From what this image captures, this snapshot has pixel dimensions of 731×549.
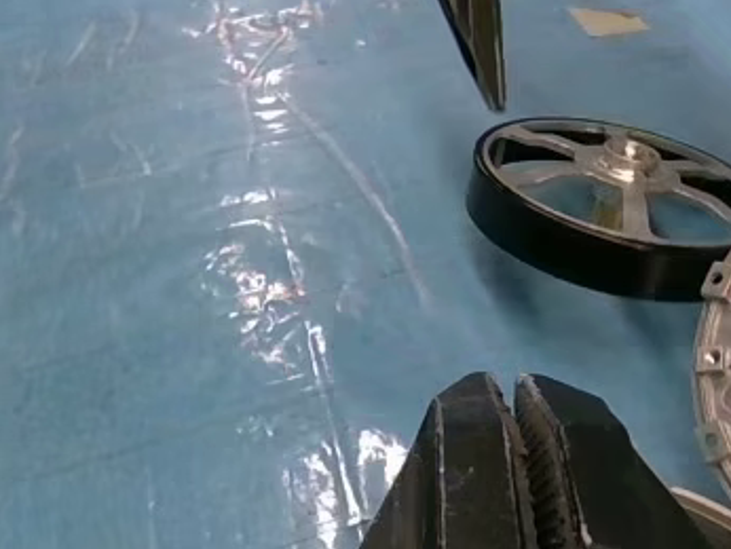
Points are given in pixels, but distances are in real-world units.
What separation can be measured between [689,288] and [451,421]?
0.444 ft

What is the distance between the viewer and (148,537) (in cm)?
18.9

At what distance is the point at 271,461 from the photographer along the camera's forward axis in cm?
20.1

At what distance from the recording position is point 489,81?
0.678 ft

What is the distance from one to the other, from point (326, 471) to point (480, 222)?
0.076 metres

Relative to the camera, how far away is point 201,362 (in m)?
0.227

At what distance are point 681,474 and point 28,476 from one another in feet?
0.507

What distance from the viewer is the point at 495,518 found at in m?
0.070

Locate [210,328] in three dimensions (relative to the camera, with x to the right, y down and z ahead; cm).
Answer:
(-4.3, 1.5, 23.6)

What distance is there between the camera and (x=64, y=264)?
0.865 ft

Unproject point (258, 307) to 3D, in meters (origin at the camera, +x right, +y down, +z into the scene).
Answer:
(-0.030, 0.010, 0.240)

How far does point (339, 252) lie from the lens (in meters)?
0.254

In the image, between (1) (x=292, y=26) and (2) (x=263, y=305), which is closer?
(2) (x=263, y=305)

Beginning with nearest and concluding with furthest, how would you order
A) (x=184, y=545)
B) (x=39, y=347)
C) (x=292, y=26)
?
(x=184, y=545) → (x=39, y=347) → (x=292, y=26)

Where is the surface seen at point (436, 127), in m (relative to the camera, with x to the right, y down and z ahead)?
(0.025, -0.051, 0.297)

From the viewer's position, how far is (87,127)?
12.68 inches

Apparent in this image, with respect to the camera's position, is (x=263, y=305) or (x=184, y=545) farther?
(x=263, y=305)

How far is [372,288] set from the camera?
0.792 ft

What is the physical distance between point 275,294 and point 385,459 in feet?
0.219

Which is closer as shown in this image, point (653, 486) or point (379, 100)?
point (653, 486)

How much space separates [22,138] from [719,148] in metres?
0.249

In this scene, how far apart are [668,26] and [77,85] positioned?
239 mm

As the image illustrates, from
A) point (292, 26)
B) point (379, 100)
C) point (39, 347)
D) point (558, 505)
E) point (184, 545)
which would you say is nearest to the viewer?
point (558, 505)
